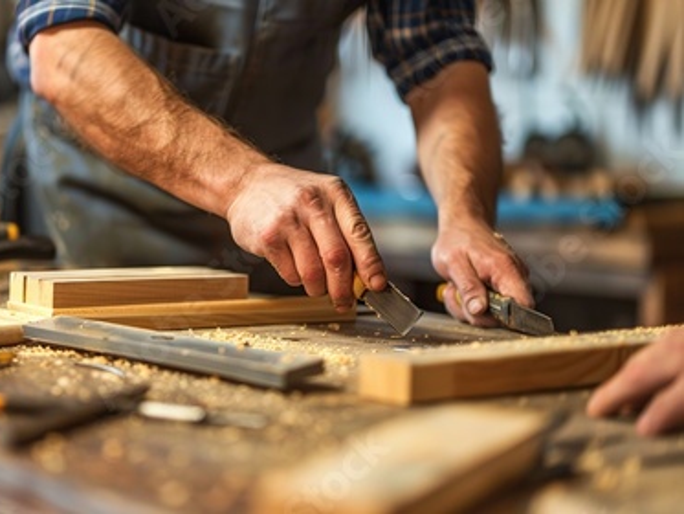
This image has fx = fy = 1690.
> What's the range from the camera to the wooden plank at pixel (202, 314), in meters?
Approximately 1.477 meters.
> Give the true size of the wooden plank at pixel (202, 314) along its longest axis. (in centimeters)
Approximately 30.0 centimeters.
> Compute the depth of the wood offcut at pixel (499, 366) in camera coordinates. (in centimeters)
Approximately 115.4 centimeters.
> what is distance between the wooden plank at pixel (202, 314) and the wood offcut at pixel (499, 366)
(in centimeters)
Approximately 38.4 centimeters.
